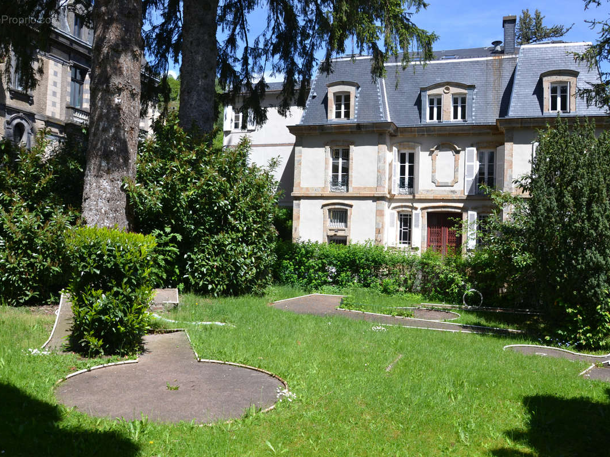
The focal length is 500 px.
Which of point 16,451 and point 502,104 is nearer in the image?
point 16,451

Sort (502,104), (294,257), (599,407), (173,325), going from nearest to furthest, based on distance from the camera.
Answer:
(599,407), (173,325), (294,257), (502,104)

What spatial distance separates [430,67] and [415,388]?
26.6 metres

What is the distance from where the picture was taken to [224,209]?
11.3m

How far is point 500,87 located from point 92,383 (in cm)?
2750

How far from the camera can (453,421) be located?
4817mm

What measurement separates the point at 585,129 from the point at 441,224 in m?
18.1

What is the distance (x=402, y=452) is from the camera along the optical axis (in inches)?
163

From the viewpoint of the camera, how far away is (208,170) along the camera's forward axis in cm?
1093

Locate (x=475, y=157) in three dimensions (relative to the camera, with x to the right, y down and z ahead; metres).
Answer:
(9.36, -3.88, 27.26)

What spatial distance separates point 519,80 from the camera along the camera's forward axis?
25.9 metres

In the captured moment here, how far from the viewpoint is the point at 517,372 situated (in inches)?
264

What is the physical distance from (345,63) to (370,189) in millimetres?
8080

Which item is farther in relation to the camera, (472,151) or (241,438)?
(472,151)

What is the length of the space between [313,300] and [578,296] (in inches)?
258

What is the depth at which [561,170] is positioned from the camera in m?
9.58

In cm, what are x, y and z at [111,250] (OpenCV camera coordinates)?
(-245, 28, 629)

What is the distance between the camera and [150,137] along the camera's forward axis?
11458 mm

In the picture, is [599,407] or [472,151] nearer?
[599,407]

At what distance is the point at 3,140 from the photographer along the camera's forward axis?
1109 cm

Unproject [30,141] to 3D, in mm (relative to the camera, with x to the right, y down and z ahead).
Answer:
(-13372, -4240, 24071)

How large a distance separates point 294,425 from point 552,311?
266 inches

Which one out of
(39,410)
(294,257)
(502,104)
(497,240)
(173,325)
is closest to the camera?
(39,410)
